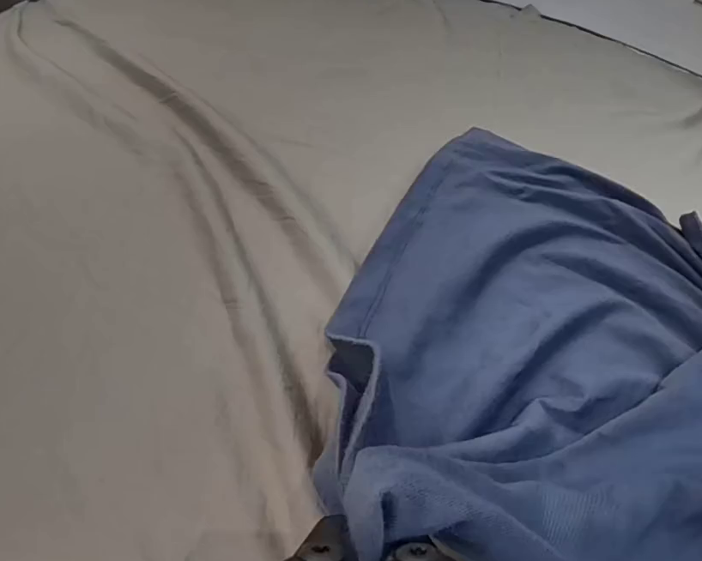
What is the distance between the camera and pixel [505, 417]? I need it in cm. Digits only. 24
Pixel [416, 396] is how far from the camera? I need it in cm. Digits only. 23
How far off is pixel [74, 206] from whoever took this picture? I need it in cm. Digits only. 32
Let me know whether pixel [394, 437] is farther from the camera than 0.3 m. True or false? false
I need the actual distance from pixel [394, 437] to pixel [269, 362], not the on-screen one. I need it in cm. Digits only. 8
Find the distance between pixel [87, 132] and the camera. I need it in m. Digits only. 0.40
